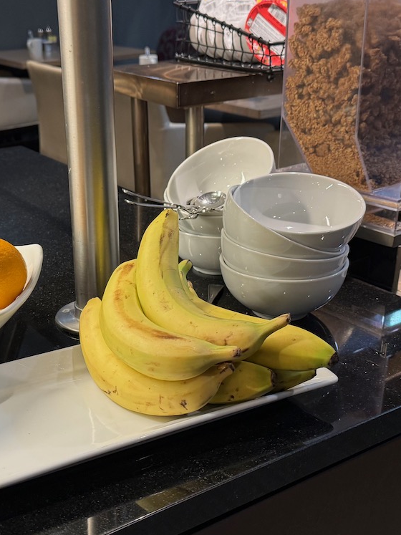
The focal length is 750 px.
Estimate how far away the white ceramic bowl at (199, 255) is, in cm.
79.7
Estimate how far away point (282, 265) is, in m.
0.67
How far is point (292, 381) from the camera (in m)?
0.57
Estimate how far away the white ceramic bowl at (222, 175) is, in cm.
88.0
